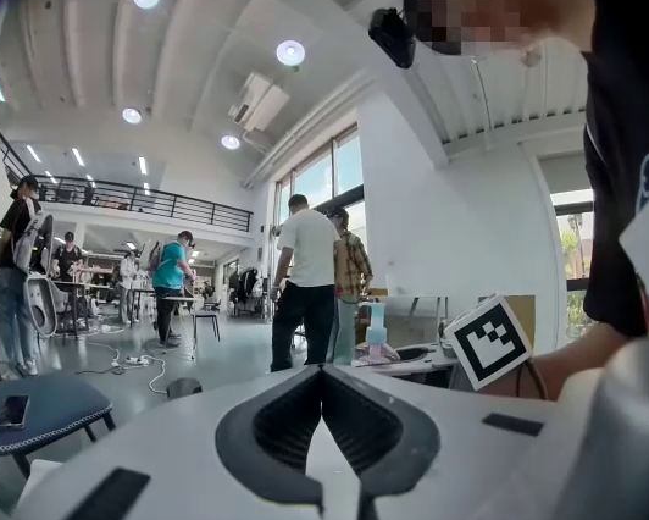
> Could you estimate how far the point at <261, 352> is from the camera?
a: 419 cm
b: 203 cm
b
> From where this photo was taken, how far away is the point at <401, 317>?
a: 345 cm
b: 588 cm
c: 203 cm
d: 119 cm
c
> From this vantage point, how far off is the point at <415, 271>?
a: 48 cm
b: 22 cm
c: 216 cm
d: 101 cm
c
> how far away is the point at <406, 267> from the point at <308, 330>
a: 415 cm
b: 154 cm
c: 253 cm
b
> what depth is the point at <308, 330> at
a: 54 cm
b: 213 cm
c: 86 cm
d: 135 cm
d
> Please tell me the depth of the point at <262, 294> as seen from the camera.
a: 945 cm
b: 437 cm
b
